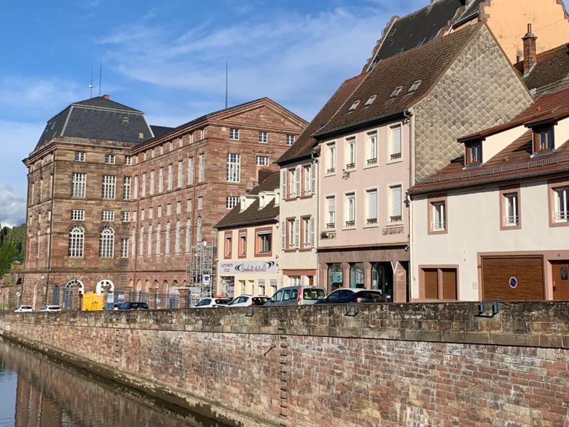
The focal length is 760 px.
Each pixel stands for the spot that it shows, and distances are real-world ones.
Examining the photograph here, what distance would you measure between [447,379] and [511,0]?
35.1 meters

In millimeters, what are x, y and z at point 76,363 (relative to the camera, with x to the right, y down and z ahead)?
(-13040, 9400, 49779)

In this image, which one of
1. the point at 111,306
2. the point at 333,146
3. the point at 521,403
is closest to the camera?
the point at 521,403

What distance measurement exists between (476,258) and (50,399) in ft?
75.4

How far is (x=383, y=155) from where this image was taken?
1363 inches

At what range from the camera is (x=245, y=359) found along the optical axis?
2811 centimetres

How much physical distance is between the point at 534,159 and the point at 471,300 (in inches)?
223

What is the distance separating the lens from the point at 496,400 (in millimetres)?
16624

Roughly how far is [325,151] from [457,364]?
22.5 metres

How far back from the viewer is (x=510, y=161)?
91.8ft

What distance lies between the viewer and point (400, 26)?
184 feet

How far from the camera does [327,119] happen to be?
42894 millimetres

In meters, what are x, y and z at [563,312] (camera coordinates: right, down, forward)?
(5.63, 2.00, 14.99)

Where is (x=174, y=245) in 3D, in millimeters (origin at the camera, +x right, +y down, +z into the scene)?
(-10318, 3015, 73393)

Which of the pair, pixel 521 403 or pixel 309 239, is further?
pixel 309 239

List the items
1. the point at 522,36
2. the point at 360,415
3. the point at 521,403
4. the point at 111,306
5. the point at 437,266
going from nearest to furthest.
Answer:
the point at 521,403 → the point at 360,415 → the point at 437,266 → the point at 522,36 → the point at 111,306

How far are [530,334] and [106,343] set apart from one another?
3252 cm

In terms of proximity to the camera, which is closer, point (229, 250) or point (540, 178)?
point (540, 178)

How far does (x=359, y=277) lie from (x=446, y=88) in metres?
9.81

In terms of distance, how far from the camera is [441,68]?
3453 cm

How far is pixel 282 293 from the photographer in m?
35.5

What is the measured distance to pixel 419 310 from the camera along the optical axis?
19352 millimetres

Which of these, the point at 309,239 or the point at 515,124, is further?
the point at 309,239
